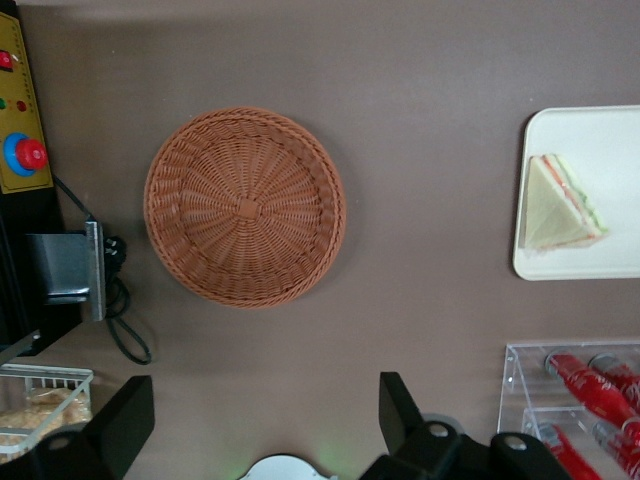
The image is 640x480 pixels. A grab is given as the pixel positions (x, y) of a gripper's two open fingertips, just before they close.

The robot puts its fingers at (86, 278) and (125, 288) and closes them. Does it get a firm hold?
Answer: Yes

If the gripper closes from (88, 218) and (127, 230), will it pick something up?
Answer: No

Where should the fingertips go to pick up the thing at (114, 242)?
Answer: [[86, 266], [124, 275]]

